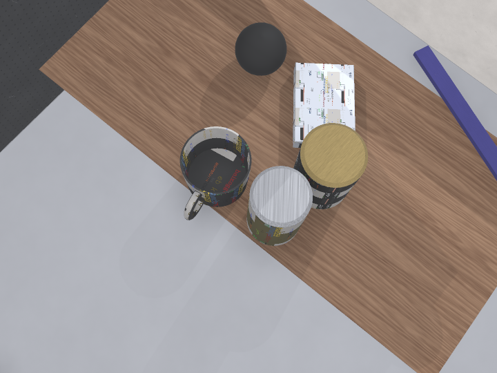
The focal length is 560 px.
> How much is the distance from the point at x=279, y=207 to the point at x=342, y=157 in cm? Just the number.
9.2
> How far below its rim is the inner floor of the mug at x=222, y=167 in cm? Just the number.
6.4
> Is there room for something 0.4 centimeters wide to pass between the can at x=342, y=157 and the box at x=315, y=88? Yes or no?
Yes
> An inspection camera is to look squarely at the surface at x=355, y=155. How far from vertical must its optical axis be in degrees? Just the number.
0
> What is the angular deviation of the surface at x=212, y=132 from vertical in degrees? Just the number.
2
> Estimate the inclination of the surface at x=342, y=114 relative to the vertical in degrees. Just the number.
90
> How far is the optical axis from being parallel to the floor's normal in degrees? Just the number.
16
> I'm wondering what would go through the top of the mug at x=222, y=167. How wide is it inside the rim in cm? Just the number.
7.8
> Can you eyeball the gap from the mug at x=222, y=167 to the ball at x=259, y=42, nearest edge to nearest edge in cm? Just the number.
9.8
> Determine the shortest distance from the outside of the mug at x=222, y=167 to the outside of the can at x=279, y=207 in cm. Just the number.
1.5
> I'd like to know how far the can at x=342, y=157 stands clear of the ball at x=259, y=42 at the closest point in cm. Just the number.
11.3
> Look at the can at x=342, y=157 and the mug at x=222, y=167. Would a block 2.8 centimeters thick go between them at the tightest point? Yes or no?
Yes
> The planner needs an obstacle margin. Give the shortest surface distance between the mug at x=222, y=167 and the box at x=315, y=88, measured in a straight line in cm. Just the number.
6.5
